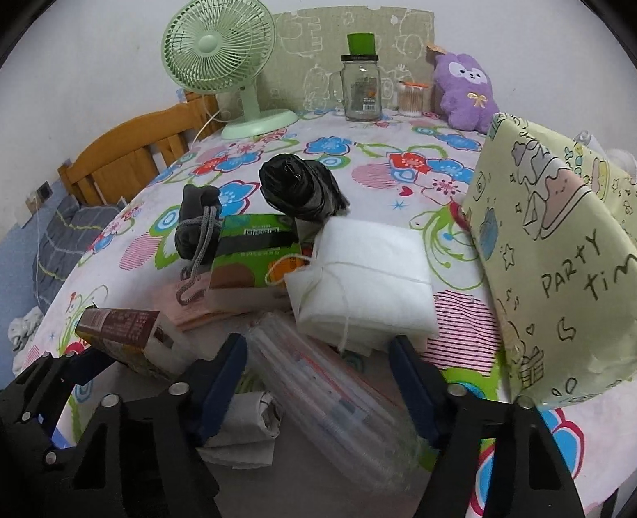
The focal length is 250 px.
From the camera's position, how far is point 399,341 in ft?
0.325

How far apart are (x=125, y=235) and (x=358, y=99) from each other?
0.441 metres

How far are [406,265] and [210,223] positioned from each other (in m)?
0.130

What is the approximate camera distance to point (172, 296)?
0.502 ft

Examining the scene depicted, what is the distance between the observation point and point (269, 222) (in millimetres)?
166

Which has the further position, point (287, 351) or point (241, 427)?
point (287, 351)

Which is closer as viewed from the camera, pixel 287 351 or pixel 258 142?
pixel 287 351

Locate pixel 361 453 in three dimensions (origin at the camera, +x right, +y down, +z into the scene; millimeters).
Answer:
(17, 77, 78)

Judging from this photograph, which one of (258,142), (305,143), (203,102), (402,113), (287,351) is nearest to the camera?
(287,351)

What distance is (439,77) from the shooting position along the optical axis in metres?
0.388

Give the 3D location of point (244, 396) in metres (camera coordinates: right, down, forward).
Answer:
(-0.034, 0.061, 0.099)

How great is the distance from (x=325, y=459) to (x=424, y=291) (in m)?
0.093

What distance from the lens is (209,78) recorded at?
1.089 feet

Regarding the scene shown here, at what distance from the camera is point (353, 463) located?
7.8 cm

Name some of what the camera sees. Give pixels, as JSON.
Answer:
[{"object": "clear plastic packet", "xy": [332, 398]}]

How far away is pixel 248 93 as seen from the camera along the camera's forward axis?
1.427 ft

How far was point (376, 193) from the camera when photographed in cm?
23.2

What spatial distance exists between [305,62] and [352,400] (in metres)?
0.652
